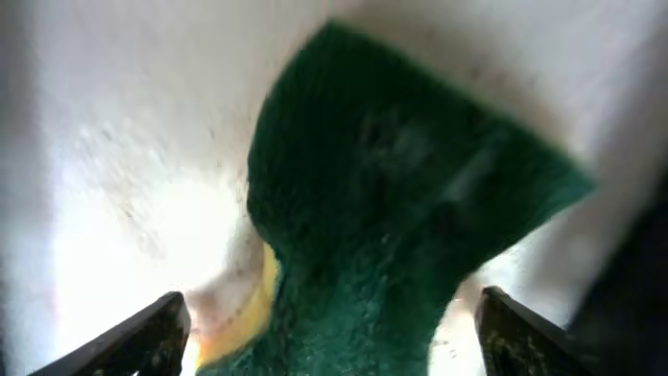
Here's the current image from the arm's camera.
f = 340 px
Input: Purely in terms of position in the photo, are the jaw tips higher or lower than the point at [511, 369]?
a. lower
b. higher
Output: b
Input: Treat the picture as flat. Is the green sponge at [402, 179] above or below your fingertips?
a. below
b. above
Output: b
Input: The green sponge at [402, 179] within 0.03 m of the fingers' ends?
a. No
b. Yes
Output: a
